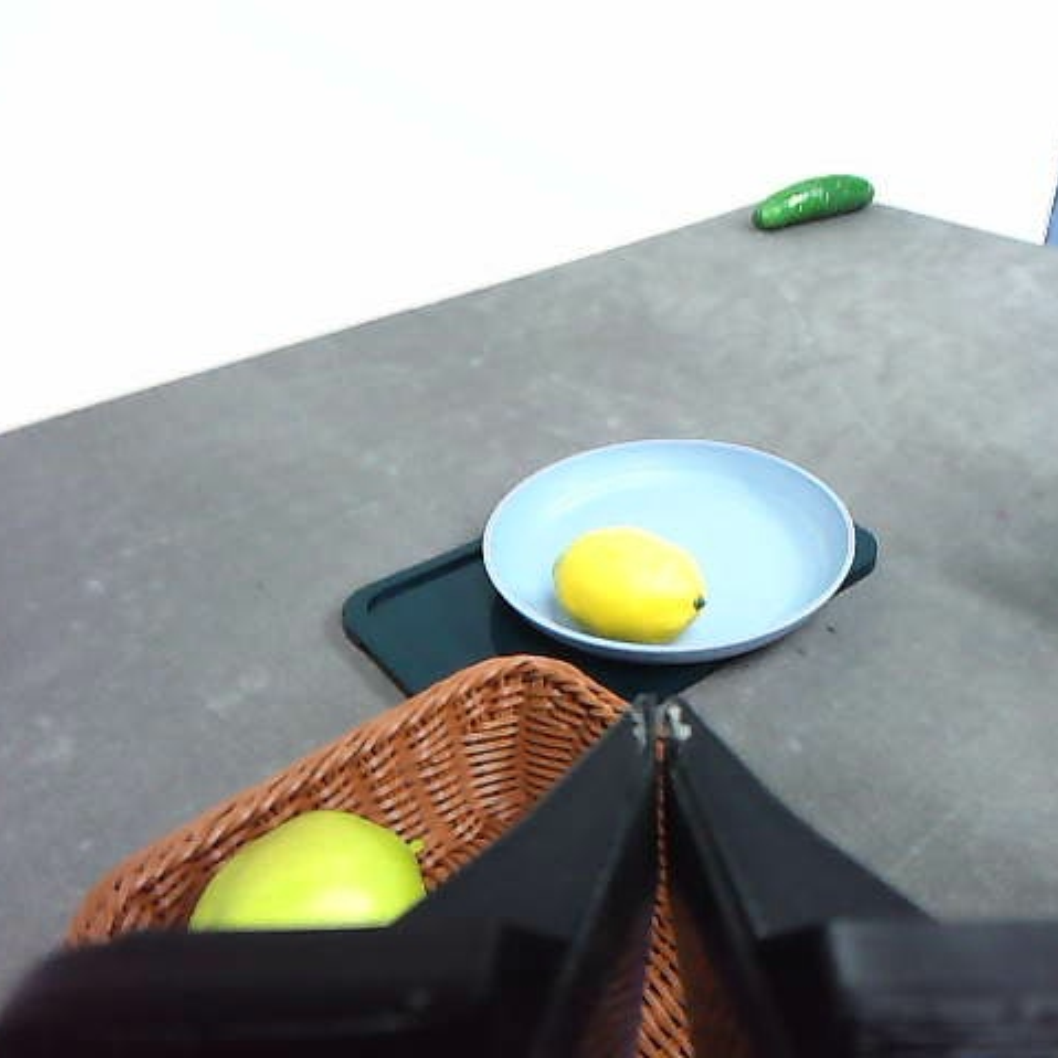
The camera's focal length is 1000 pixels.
Am I right that the lemon seen at x=630, y=584 is wider than 4 inches? Write 1 for yes and 0 for no.
0

What depth does the camera see the lemon seen at x=630, y=584 at (inches)? Digits only.
18.6

What distance is the green apple seen at x=330, y=869 from the camera at (inches)? Digits only.
12.0

When you look at this photo, can you tell me which of the two, the basket seen at x=449, y=769 or the black tray seen at x=434, y=617, is positioned farther away from the camera that took it?
black tray

What's the straight distance from the green apple seen at x=330, y=869 over to the black tray seen at x=434, y=617 (inches)? Digits only.
9.2

